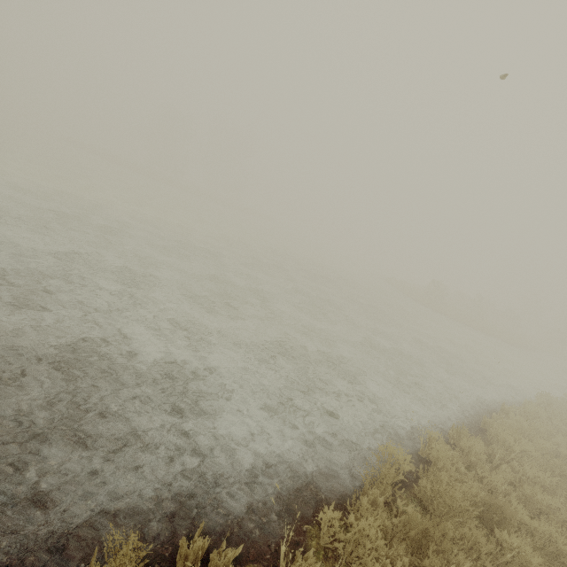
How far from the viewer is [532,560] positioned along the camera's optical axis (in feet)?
13.3

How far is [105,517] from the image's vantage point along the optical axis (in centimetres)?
316

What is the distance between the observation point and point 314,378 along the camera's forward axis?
25.6 ft

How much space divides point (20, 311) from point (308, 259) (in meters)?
25.1

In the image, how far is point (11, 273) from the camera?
6.80m

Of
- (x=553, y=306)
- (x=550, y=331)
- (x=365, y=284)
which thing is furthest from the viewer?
(x=553, y=306)

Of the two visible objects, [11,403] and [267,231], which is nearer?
[11,403]

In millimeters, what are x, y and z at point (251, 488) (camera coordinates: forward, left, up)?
(4129, 471, -2987)

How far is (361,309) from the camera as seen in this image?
17375 mm

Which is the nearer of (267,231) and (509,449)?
(509,449)

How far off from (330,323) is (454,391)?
536cm

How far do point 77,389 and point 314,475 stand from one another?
4131 mm

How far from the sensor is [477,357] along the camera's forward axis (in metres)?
17.9

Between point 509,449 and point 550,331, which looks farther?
point 550,331

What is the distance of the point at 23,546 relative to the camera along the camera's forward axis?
271 cm

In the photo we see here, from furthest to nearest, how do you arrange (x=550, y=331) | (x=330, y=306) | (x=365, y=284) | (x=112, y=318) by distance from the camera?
1. (x=550, y=331)
2. (x=365, y=284)
3. (x=330, y=306)
4. (x=112, y=318)

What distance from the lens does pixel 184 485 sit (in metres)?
3.83

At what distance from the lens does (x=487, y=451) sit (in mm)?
7004
